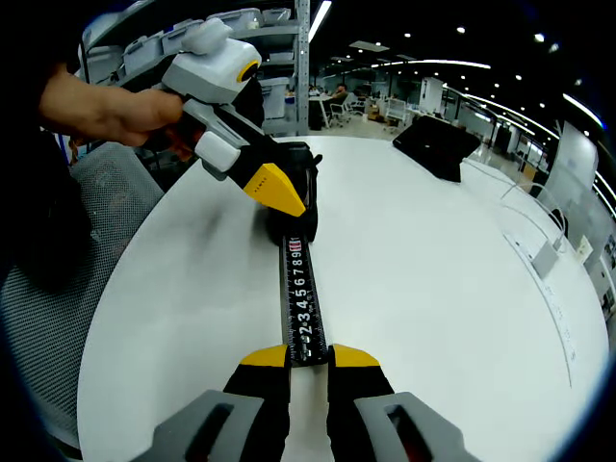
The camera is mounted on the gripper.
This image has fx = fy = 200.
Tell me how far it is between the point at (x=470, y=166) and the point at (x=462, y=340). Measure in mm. Straight line: 646 mm.
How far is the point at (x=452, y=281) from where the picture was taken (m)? It's 0.170 m away.
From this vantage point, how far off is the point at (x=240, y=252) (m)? That's 0.196 m.
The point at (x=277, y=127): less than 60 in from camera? Yes
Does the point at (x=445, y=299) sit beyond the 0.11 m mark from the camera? Yes
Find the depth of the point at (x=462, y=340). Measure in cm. It's about 12.5 cm away.
